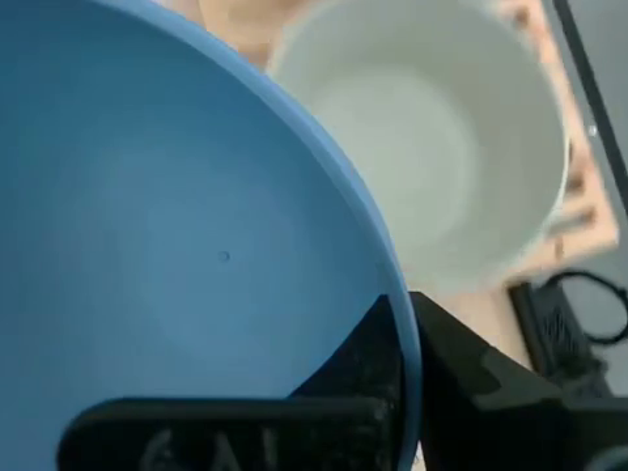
What depth does the camera see the spot at <462, 131> at in inches?
10.8 inches
Estimate the true distance between the spot at <71, 50> and the spot at <318, 281>. In inches, please.
3.2 inches
How much farther than the spot at <349, 308> is the spot at <491, 244> from the camera in inches?
4.5 inches
Tell me the distance from the viewpoint to the spot at <346, 60>. In inches, please.
9.7 inches
Which sits closer to the camera, the spot at <84, 223> or the spot at <71, 50>, in this frame?
the spot at <71, 50>
